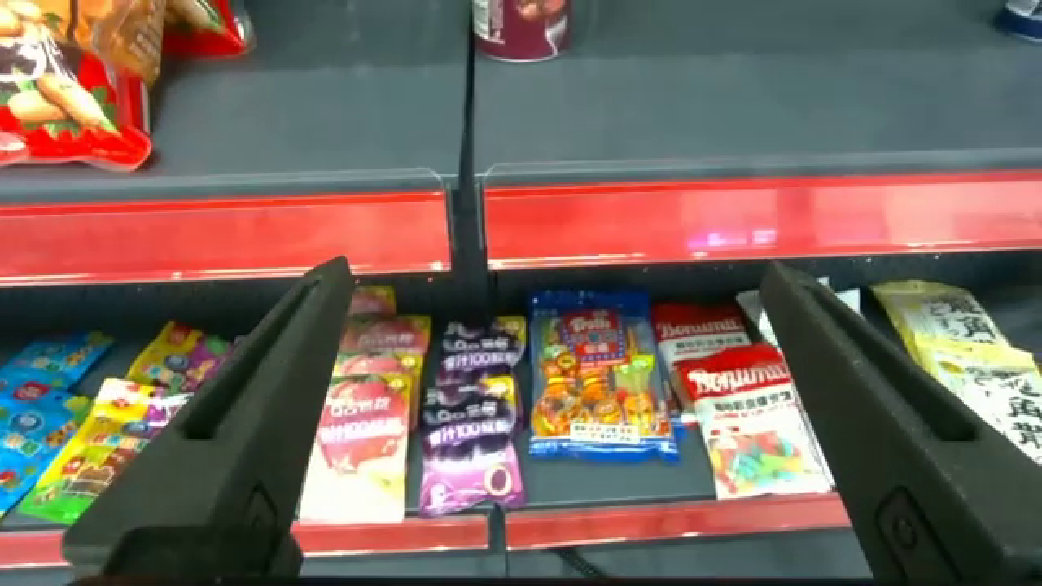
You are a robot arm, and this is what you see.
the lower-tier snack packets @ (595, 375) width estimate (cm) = 15.5
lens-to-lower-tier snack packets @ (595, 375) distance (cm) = 63.2
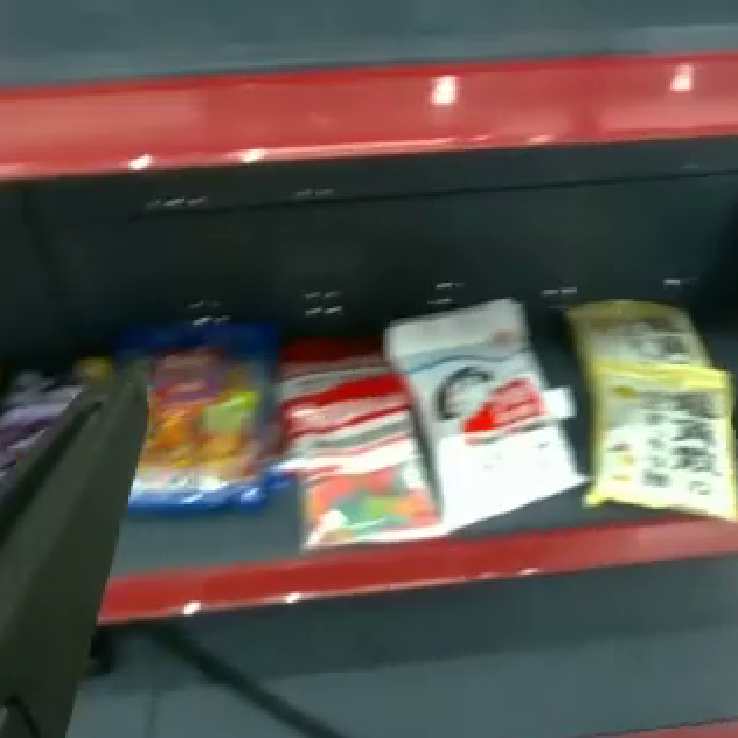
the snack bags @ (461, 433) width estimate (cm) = 12.3
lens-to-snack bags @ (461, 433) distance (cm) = 71.2
